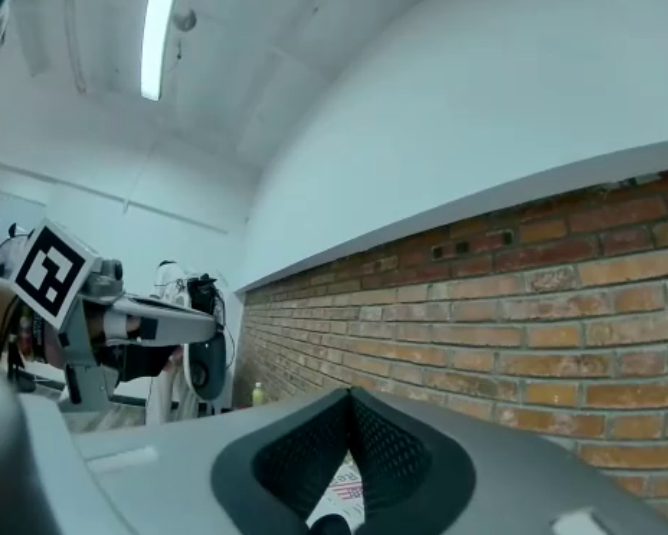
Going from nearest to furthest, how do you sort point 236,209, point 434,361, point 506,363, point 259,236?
1. point 506,363
2. point 434,361
3. point 259,236
4. point 236,209

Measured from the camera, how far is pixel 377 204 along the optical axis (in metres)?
0.645

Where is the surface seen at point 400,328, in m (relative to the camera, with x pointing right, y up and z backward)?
(0.203, -0.186, -0.625)

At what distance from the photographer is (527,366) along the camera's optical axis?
1.051ft

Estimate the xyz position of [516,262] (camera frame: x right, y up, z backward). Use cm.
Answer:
(41.4, 1.8, -40.2)

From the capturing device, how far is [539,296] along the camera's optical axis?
1.123 ft

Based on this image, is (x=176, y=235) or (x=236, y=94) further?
(x=176, y=235)

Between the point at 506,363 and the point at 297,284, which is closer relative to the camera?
the point at 506,363

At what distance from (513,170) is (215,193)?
118.98 inches

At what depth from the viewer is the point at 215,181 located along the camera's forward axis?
2.601 metres

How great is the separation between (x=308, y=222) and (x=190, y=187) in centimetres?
226.4

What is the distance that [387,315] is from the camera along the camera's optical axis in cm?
68.1

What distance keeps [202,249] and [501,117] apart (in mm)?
2802

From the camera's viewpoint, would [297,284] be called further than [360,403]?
Yes

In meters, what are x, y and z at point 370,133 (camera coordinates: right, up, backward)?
(0.137, 0.535, -0.785)

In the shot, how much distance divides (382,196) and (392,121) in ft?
1.032

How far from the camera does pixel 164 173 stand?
2.214 m

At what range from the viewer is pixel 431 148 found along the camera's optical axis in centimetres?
50.9

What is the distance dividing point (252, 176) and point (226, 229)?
2.955ft

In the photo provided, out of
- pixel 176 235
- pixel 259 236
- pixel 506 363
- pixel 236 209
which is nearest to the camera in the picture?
pixel 506 363

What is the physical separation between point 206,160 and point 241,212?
0.857m

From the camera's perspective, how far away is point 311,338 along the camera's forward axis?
1.035 m

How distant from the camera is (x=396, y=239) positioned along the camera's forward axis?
0.743 metres
